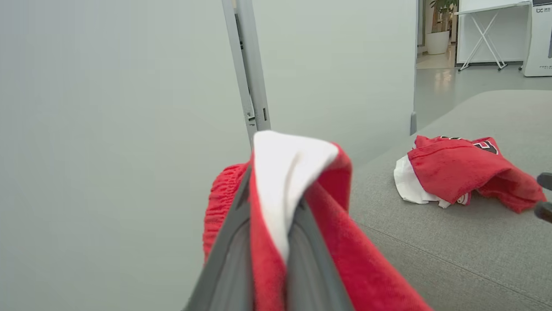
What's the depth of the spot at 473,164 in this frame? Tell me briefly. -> The distance from the camera to the spot at 473,164 is 0.404 meters.
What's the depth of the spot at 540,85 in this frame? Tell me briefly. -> The distance from the camera to the spot at 540,85 is 2.425 meters.
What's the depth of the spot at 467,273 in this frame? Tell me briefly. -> The distance from the camera to the spot at 467,273 is 0.375 meters.
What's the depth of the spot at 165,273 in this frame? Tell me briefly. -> The distance from the camera to the spot at 165,273 is 0.615 meters.
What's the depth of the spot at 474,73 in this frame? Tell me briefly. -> The distance from the camera to the spot at 474,73 is 3.277 meters.
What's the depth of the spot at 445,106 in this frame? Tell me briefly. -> The distance from the camera to the spot at 445,106 is 2.343 meters.
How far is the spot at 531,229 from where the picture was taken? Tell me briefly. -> The camera is separated from the spot at 531,229 by 0.385 meters.
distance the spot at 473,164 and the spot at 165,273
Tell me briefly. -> Taking depth into account, the spot at 473,164 and the spot at 165,273 are 0.642 meters apart.
